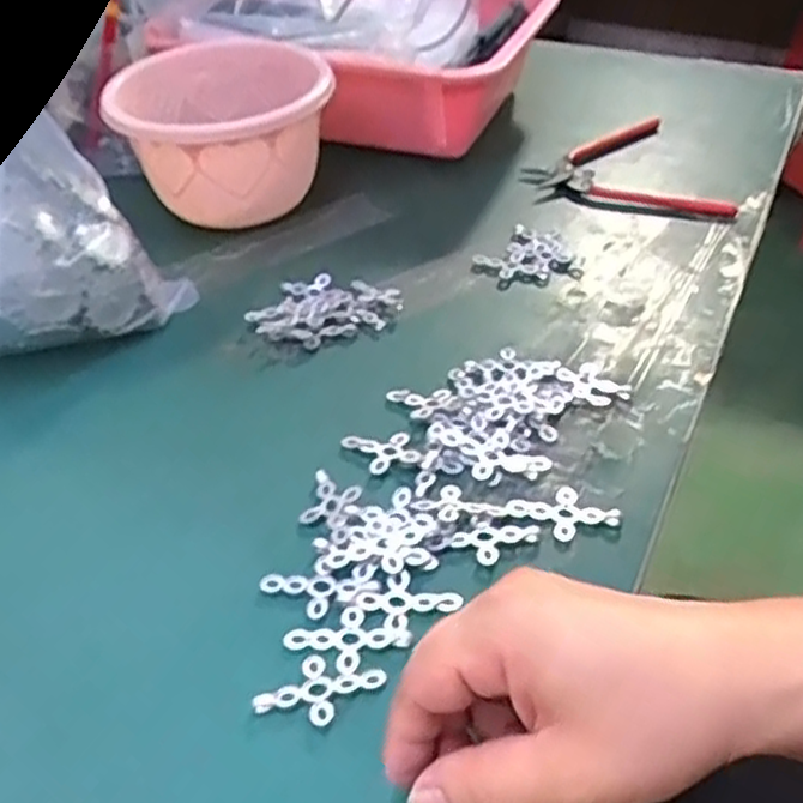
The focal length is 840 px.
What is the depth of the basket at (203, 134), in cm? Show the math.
Endpoints: (100, 95), (332, 95)
True size ≈ 16.0 cm
Apparent size = 332 - 100 = 232 px
Distance from the camera = focal length * true size / apparent size = 840 * 16.0 / 232 = 57.9 cm
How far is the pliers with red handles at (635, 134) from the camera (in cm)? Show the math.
Endpoints: (521, 170), (738, 206)
True size ≈ 16.2 cm
Apparent size = sqrt((738 - 521)^2 + (206 - 170)^2) = 220 px
Distance from the camera = focal length * true size / apparent size = 840 * 16.2 / 220 = 61.9 cm
